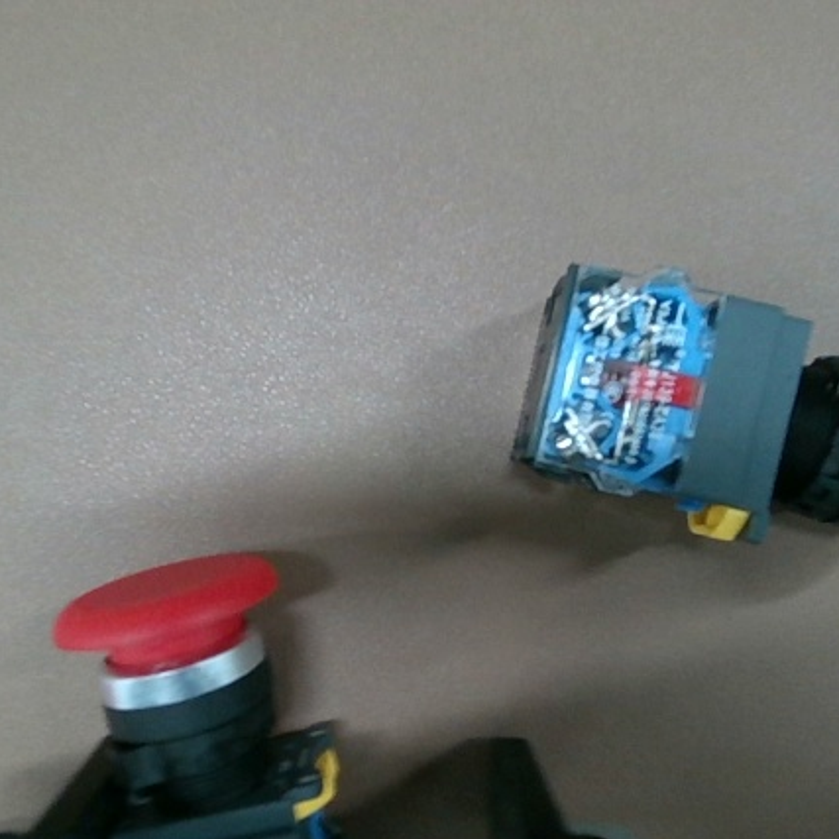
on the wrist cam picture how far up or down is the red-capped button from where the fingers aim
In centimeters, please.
Up: 4.3cm

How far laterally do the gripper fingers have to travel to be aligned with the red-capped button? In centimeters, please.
Left: 2.1cm

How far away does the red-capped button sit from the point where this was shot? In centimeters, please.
12.7cm

